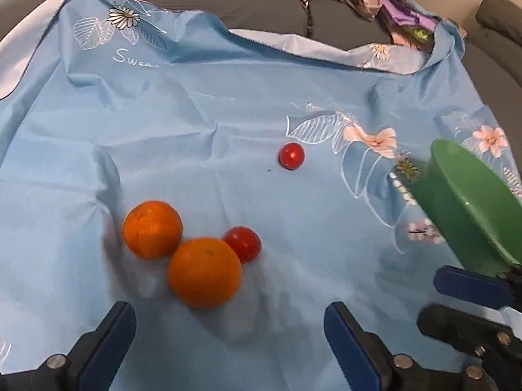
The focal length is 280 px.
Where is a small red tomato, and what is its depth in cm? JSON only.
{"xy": [241, 239], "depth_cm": 18.6}
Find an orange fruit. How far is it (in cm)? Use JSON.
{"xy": [204, 267], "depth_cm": 15.5}
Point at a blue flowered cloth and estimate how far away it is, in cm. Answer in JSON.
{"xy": [112, 102], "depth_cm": 28.4}
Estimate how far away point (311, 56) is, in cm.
46.8
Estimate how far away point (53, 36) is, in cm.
29.1
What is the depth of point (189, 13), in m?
0.34
